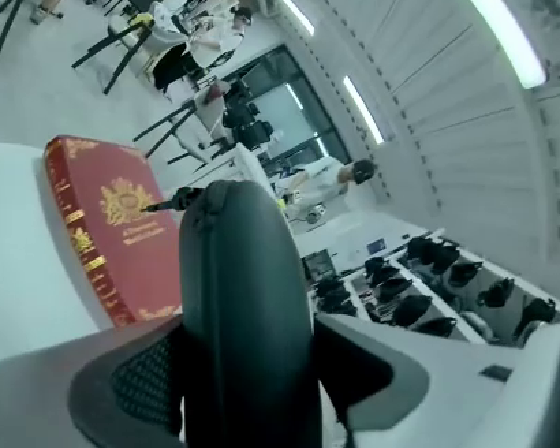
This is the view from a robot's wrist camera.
Give the depth of the spot at x=211, y=323 relative to the camera. I need it in cm. Roughly is fine. Answer in a sentence.
That's 8 centimetres.

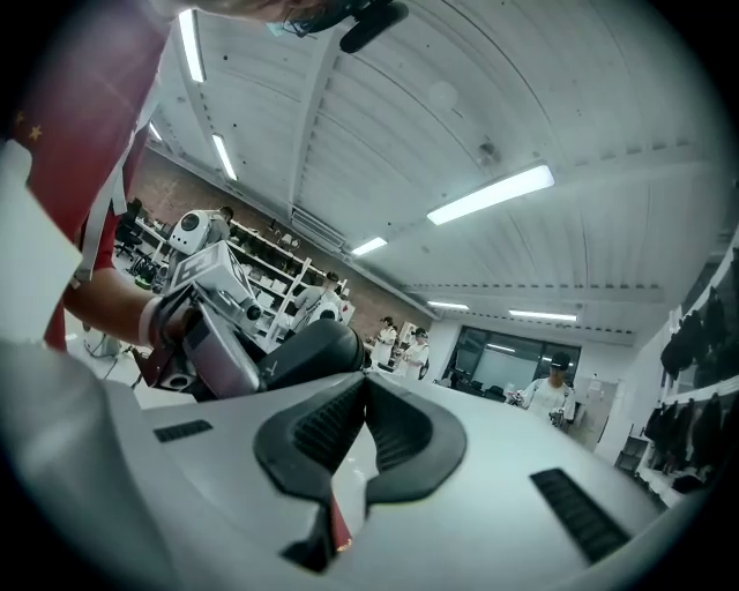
Give the depth of the spot at x=357, y=316 relative to the camera. I need it in cm. Roughly is fine. Answer in a sentence.
That's 478 centimetres.

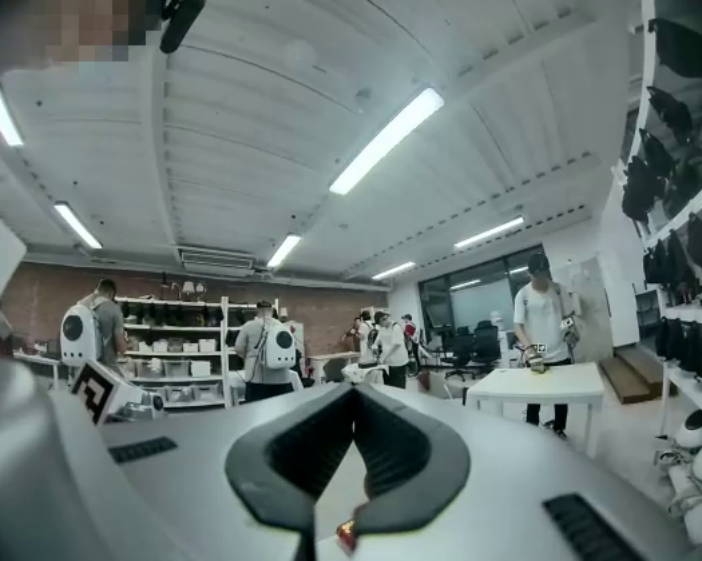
Give the depth of the spot at x=182, y=230 relative to the camera. I need it in cm. Roughly is fine. Answer in a sentence.
That's 264 centimetres.

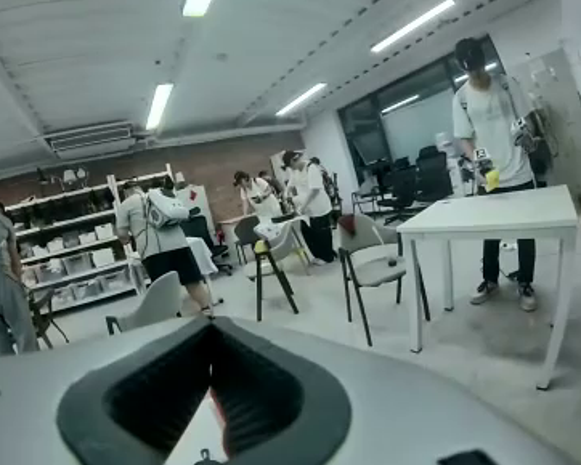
Give the depth of the spot at x=352, y=207 relative to the camera. I need it in cm. Roughly is fine. Answer in a sentence.
That's 535 centimetres.

